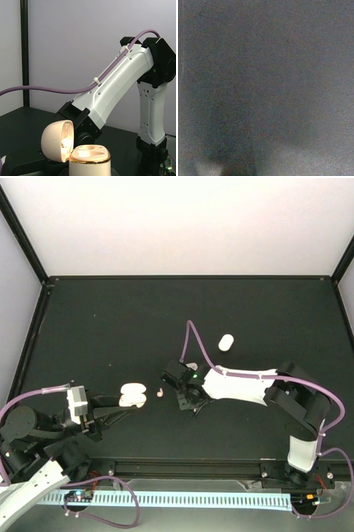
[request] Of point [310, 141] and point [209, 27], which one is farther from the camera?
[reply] point [310, 141]
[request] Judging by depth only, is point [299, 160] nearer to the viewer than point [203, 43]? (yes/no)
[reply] no
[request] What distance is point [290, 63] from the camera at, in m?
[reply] 0.102 m
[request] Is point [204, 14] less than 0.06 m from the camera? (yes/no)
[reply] no
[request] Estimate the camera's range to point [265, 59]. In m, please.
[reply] 0.099 m
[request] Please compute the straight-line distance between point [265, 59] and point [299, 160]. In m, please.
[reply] 0.052 m
